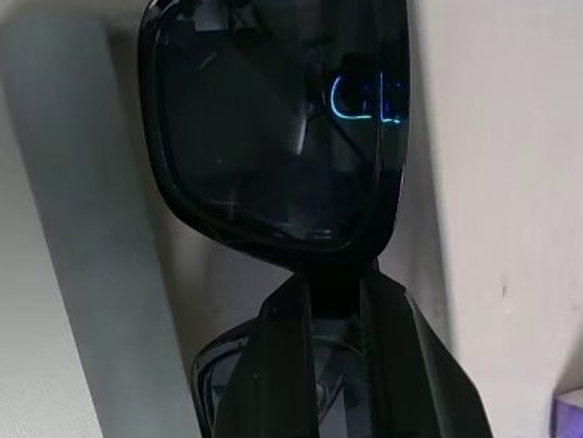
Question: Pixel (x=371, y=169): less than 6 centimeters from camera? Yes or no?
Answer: No.

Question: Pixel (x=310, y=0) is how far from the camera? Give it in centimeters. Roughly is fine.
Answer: 11 centimeters.

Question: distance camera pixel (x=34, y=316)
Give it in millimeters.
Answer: 148 millimeters.

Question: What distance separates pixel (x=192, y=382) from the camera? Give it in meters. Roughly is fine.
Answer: 0.15 meters.

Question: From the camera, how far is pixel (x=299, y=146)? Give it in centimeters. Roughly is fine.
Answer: 12 centimeters.

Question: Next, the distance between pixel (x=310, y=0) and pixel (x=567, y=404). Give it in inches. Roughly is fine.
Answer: 9 inches.

